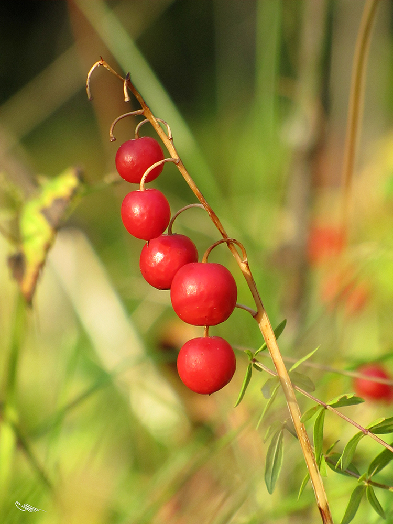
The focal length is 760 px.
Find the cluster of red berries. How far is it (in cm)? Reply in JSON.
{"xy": [178, 269], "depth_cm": 10.4}
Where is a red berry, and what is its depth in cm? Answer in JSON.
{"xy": [203, 293], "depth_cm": 9.7}
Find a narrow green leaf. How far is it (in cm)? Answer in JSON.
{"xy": [274, 460], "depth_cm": 10.6}
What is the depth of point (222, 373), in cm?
10.0
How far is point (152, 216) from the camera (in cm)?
10.1
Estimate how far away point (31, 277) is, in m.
0.156
